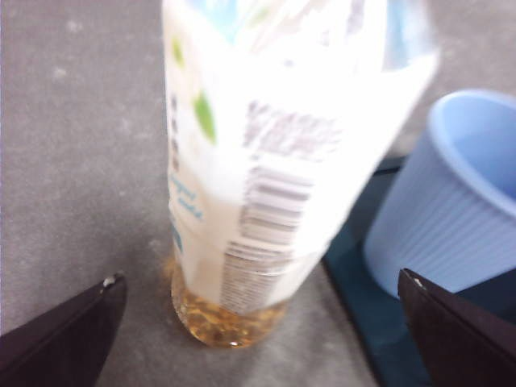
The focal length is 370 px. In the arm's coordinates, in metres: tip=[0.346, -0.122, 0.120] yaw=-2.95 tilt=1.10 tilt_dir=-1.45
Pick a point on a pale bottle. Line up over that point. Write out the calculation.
Pale bottle: pixel (266, 178)
Spot straight below the gripper: (267, 282)
Offset right in the picture ≈ -0.007 m
Offset up in the picture ≈ -0.002 m
Picture right, in the arm's axes = (cos(yaw), sin(yaw)) = (cos(-2.95), sin(-2.95)) = (-0.982, -0.190)
Picture up, in the arm's axes = (-sin(yaw), cos(yaw)) = (0.190, -0.982)
Move = offset right × picture right + offset up × picture up = -0.007 × (-0.982, -0.190) + (-0.002) × (0.190, -0.982) = (0.006, 0.003) m
Target = tip + move = (0.346, -0.122) + (0.006, 0.003) = (0.352, -0.119) m
Length of the move = √(0.006² + 0.003²) = 0.007 m
Lined up before moving (within 0.02 m)? 0.007 < 0.02, so yes
